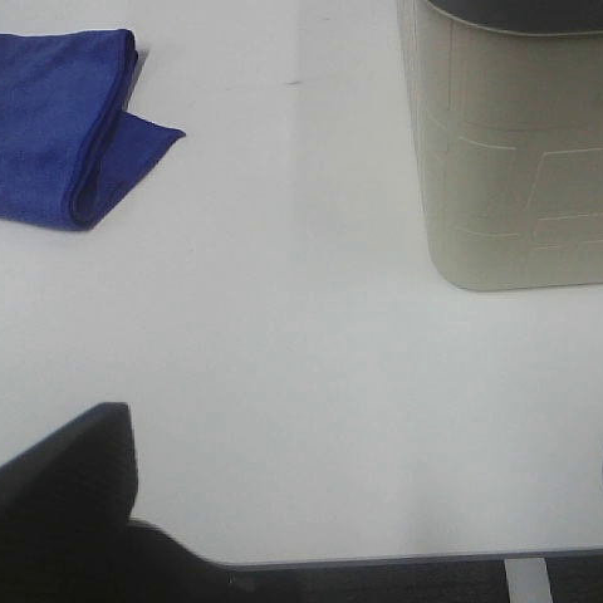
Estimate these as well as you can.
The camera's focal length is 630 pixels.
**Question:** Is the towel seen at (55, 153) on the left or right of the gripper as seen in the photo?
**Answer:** Left.

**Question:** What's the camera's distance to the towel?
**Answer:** About 43.8 centimeters.

